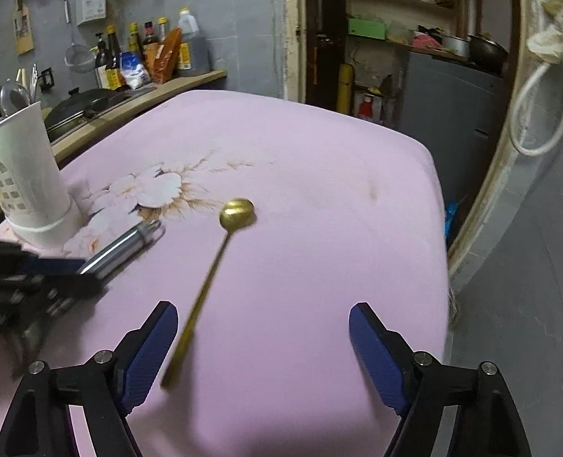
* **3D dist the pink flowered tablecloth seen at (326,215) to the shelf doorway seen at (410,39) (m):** 1.847
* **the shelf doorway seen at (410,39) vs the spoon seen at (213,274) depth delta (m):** 1.070
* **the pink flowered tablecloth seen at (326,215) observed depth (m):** 0.199
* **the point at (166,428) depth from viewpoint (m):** 0.088
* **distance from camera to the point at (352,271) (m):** 0.161
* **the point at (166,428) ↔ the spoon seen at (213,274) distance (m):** 0.100
